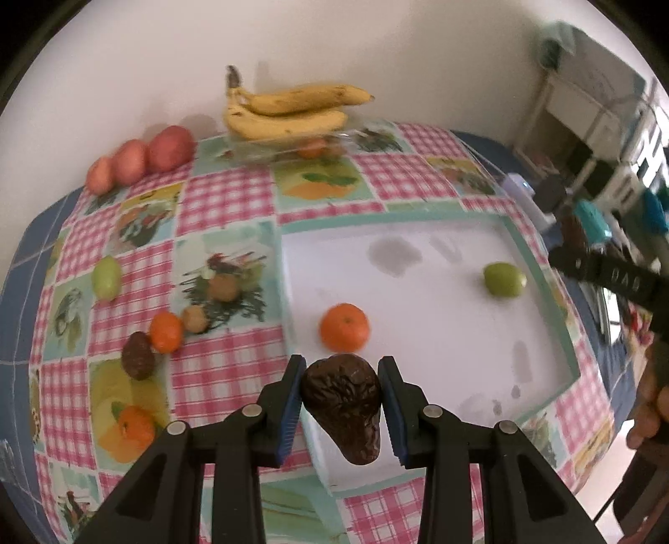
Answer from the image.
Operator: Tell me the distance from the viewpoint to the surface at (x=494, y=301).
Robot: 24.2 cm
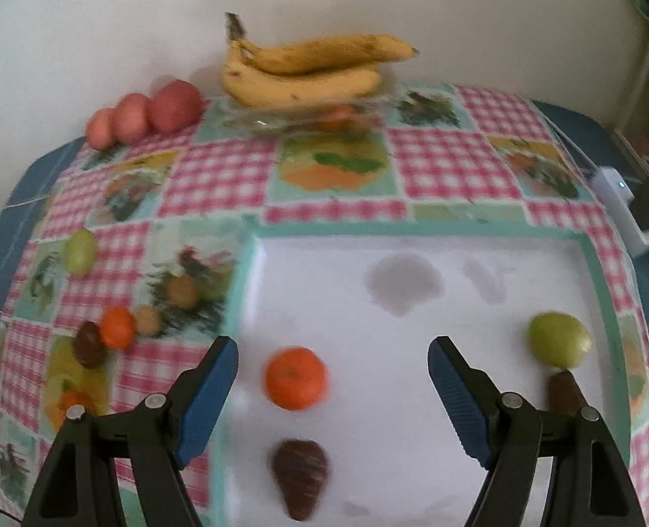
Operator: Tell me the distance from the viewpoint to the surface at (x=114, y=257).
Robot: 25.2 cm
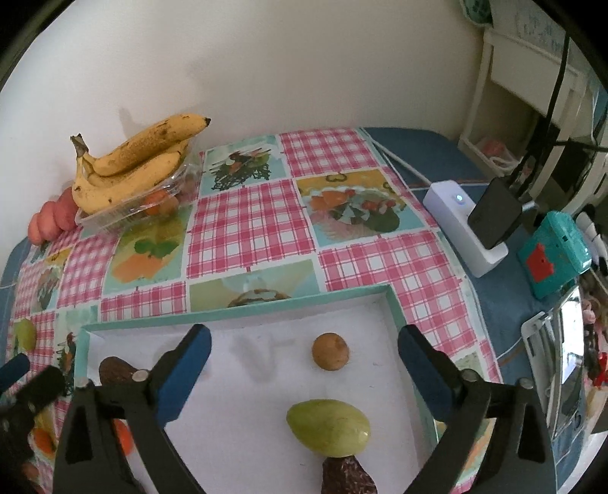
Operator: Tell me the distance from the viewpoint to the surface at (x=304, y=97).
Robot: 29.4 cm
